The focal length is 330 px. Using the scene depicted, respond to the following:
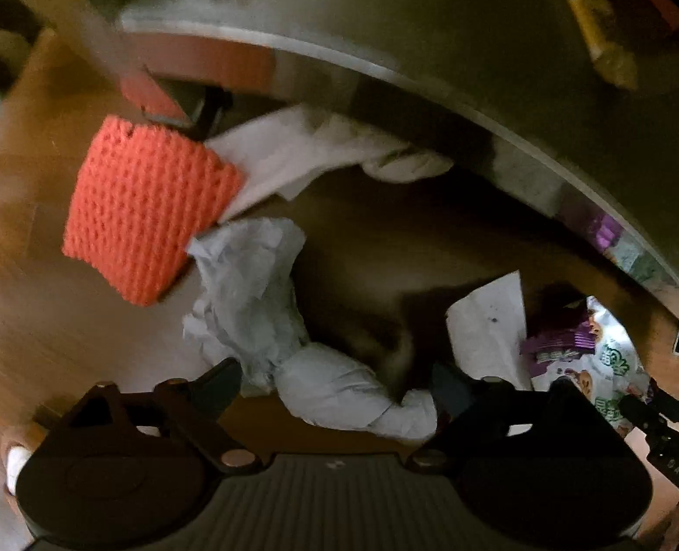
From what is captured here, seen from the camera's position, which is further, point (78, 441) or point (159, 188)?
point (159, 188)

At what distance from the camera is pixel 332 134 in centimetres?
14.2

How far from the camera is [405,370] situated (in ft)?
0.598

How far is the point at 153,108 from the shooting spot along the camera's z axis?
0.435 feet

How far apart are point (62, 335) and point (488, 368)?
0.270 meters

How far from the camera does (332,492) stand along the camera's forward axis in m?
0.049

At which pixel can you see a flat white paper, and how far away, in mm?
[490, 325], 161 mm

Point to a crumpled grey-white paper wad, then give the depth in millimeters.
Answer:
(268, 316), 147 millimeters

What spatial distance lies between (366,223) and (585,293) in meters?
0.177

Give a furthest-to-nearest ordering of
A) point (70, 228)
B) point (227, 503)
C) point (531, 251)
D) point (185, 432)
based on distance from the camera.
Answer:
1. point (531, 251)
2. point (70, 228)
3. point (185, 432)
4. point (227, 503)

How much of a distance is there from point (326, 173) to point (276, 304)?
0.076 metres

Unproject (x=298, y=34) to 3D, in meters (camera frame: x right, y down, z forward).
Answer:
(-0.011, -0.064, 0.068)

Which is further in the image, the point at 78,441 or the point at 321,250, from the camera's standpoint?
the point at 321,250

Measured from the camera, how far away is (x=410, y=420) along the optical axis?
136 mm

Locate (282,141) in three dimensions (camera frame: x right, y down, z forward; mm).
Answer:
(-27, -65, 147)

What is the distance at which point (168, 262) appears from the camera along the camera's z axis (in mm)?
161

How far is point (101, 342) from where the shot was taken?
16.6 centimetres

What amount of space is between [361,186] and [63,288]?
20.6 centimetres

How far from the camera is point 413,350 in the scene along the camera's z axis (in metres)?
0.182

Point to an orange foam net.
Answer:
(142,212)
